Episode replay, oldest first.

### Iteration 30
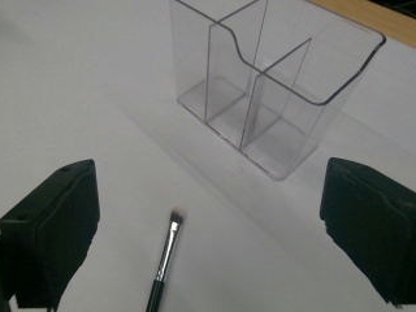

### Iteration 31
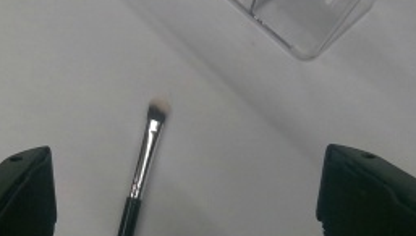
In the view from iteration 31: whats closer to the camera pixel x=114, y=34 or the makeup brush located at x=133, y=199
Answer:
The makeup brush located at x=133, y=199.

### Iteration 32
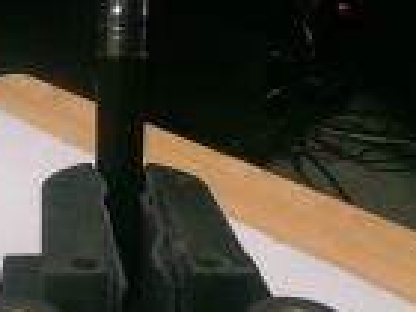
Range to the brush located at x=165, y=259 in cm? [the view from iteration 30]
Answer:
About 19.1 centimetres.
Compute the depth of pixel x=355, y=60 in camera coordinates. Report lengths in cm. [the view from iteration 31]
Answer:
About 20.6 centimetres.
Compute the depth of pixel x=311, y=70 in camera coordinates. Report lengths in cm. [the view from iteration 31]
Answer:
About 20.2 centimetres.
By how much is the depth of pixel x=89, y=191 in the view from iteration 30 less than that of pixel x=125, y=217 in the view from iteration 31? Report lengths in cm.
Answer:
7.9 centimetres.
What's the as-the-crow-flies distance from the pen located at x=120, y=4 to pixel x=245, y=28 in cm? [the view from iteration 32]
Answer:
About 164.8 centimetres.
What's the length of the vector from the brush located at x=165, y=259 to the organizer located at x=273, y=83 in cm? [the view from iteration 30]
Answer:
About 13.3 centimetres.
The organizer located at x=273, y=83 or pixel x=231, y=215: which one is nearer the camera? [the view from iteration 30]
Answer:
The organizer located at x=273, y=83.
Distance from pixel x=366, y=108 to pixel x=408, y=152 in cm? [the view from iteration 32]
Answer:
About 28.4 centimetres.
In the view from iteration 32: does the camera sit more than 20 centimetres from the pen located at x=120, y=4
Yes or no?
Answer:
No.
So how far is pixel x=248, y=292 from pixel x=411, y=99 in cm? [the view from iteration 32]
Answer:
About 197.2 centimetres.
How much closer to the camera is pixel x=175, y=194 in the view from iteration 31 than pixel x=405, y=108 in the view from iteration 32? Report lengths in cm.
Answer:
183.3 centimetres.
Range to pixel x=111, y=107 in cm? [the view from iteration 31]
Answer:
About 18.4 centimetres.
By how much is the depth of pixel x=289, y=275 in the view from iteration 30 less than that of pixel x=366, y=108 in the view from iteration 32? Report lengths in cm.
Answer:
203.0 centimetres.
